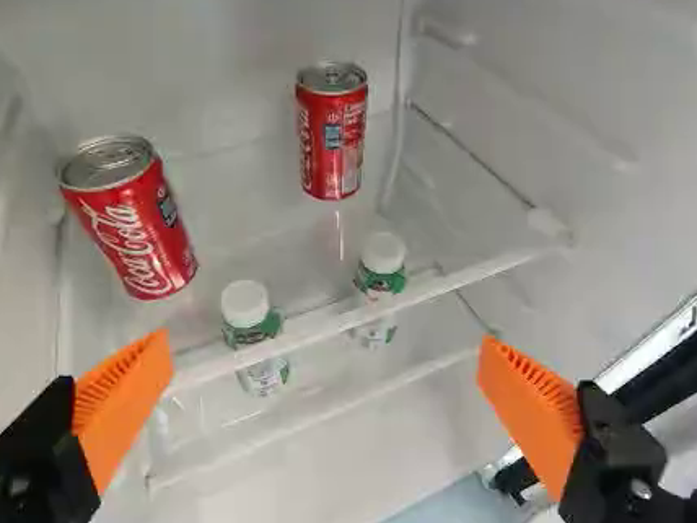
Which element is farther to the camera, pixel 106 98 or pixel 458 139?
pixel 458 139

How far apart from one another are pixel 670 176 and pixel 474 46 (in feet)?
0.652

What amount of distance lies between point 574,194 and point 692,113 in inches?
3.83

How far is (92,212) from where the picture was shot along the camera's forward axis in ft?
0.682

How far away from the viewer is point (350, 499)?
1.739ft

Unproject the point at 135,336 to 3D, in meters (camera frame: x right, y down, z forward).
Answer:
(-0.220, 0.078, 0.390)

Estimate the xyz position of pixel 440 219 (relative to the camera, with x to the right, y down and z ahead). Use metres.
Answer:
(0.115, -0.053, 0.495)

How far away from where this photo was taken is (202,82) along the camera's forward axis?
0.368 metres

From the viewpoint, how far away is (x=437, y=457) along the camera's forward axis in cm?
57.1

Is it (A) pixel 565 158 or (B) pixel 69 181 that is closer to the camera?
(B) pixel 69 181

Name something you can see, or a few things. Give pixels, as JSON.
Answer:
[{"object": "clear shelf", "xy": [316, 323]}]

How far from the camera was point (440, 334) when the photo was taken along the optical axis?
49.0cm

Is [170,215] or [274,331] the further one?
[274,331]

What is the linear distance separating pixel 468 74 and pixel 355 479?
1.720 ft

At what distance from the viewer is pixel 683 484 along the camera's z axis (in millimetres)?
258

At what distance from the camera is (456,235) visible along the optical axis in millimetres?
473

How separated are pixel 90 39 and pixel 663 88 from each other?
0.419 meters

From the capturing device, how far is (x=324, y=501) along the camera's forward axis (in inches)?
20.73
